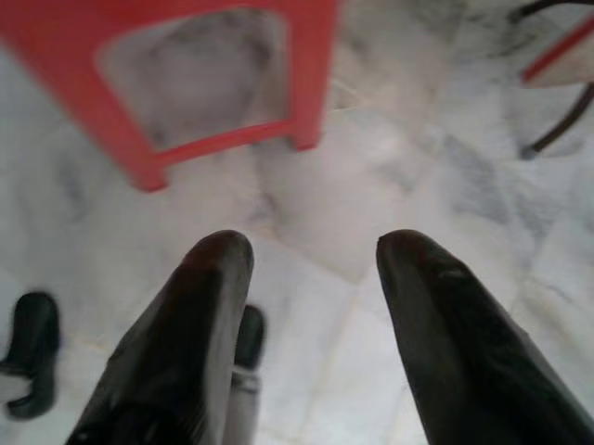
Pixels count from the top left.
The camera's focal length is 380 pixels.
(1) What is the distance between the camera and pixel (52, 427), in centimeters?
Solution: I'd say 61.1 cm.
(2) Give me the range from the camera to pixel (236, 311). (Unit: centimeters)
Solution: 8.0 cm.
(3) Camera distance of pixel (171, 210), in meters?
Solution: That's 0.657 m.
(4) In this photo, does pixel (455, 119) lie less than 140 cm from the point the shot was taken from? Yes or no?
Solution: Yes
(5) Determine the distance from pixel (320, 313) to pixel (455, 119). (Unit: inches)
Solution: I get 18.3 in.
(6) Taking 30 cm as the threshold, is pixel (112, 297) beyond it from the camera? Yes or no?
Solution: Yes
